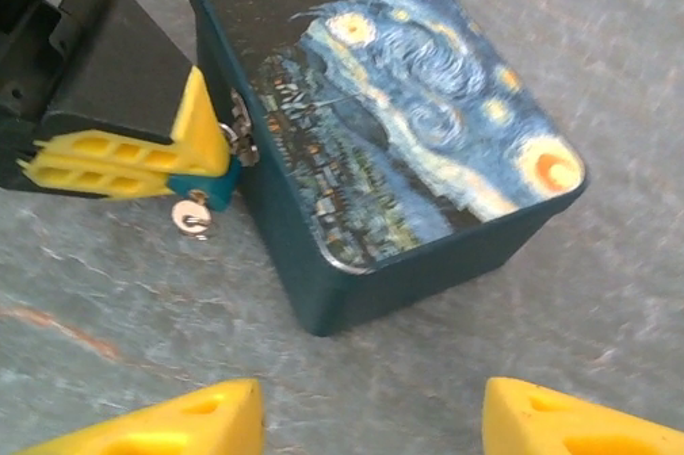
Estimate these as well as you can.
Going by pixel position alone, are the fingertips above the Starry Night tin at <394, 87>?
No
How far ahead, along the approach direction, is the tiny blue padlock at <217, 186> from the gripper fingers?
Approximately 0.121 m
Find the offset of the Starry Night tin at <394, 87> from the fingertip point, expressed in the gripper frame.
Right 0.009 m, up 0.016 m, forward 0.166 m
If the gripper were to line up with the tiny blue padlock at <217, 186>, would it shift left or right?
Left
